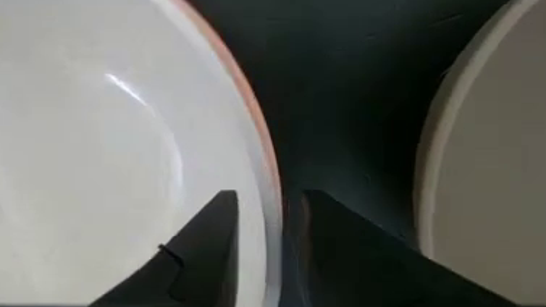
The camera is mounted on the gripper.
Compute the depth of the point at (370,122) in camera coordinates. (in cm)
Maybe 19.1 cm.
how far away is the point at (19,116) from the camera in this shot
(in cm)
Looks like 16.3 cm.
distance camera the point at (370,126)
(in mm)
192 mm from the camera.
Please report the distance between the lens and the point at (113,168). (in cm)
16.8 cm, roughly.
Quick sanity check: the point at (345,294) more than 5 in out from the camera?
Nope
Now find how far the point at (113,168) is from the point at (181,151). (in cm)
They're about 2.8 cm apart.
